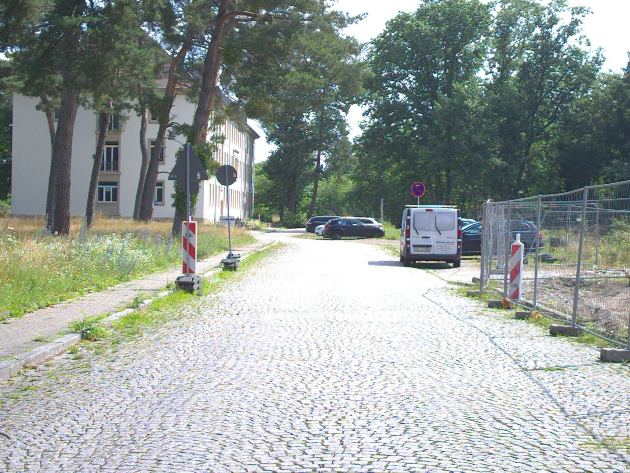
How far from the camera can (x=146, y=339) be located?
1660 cm

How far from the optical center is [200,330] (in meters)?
17.8

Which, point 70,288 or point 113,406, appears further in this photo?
point 70,288

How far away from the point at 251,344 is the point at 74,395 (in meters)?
4.61

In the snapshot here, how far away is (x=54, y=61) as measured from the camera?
5003 centimetres

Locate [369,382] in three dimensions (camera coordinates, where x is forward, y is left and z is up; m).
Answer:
(12.24, -0.49, -1.31)

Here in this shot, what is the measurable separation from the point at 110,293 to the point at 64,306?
3907 mm

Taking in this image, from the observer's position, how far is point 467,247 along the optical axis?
4352 centimetres

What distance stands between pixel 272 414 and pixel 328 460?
76.4 inches

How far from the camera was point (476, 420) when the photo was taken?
992 centimetres

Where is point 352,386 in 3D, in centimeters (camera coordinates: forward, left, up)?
(1199, -33, -132)

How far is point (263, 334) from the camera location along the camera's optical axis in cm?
1737

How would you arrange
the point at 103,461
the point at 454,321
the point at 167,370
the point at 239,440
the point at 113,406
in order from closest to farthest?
the point at 103,461 → the point at 239,440 → the point at 113,406 → the point at 167,370 → the point at 454,321

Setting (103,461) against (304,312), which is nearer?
(103,461)

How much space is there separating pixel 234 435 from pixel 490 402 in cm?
274

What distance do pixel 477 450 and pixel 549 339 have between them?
8835mm

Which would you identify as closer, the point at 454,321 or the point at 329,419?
the point at 329,419

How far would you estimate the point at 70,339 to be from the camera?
633 inches

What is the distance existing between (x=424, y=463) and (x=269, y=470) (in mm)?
962

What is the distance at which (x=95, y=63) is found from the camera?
4931 centimetres

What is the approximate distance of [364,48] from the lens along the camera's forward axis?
6707 centimetres

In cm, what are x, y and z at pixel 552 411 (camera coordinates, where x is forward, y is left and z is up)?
(1057, -186, -136)

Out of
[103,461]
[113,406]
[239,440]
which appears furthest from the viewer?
[113,406]
